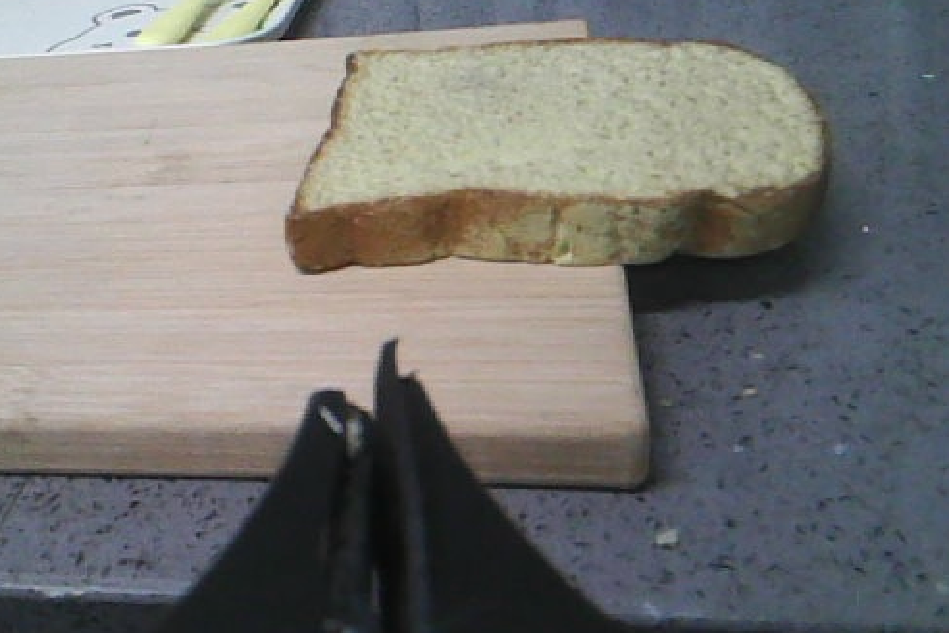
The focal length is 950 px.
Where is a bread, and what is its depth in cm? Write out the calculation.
Pixel: (586, 152)
Opposite edges: (311, 158), (826, 147)
Apparent size = sqrt((826 - 311)**2 + (158 - 147)**2) = 515 px
Real size ~ 14.0 cm
Distance = focal length * real size / apparent size = 950 * 14.0 / 515 = 25.8 cm
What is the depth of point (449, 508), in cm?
8.4
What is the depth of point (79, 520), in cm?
20.9
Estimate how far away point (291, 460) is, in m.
0.094
